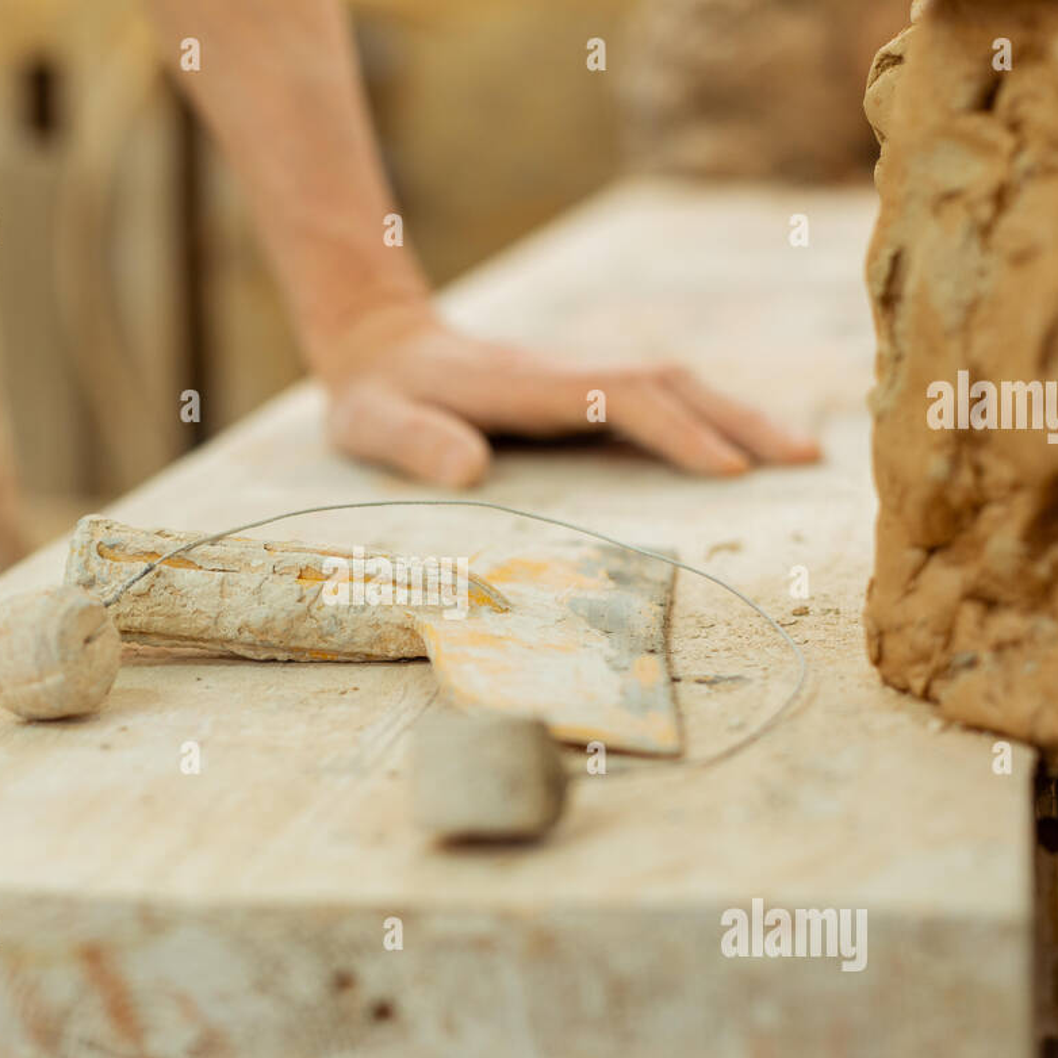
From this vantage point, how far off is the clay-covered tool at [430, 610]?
89.6 centimetres

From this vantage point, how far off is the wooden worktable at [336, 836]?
76.6 centimetres

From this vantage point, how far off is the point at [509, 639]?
87.8 centimetres

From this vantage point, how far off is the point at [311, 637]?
89.9 centimetres

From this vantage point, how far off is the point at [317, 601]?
89.8 centimetres

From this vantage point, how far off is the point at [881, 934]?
71.4 centimetres

